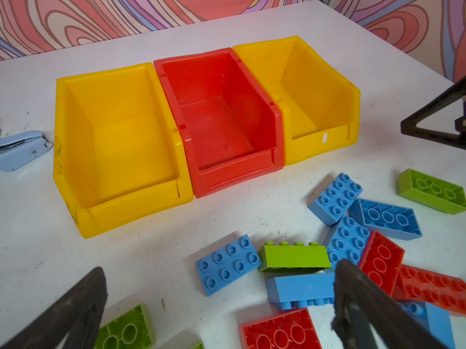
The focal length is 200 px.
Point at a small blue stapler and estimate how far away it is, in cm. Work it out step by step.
Location: (15, 150)
Edge pixels: (18, 133), (26, 163)
Size in the image = √((26 − 18)² + (163 − 133)²) = 31 px
Actual size ≈ 3.9 cm
Distance from the camera = focal length × actual size / size in the image = 200 × 3.9 / 31 = 25.2 cm
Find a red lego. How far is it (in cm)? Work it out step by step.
Location: (286, 330)
Edge pixels: (239, 328), (314, 328)
Size in the image = 314 − 239 = 75 px
Actual size ≈ 6.7 cm
Distance from the camera = focal length × actual size / size in the image = 200 × 6.7 / 75 = 17.9 cm
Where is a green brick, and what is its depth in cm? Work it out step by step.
Location: (424, 189)
Edge pixels: (428, 206), (438, 178)
Size in the image = √((438 − 428)² + (206 − 178)²) = 30 px
Actual size ≈ 3.9 cm
Distance from the camera = focal length × actual size / size in the image = 200 × 3.9 / 30 = 26.0 cm
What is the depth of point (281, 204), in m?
0.266
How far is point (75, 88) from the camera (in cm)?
26.5
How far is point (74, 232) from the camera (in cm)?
23.7
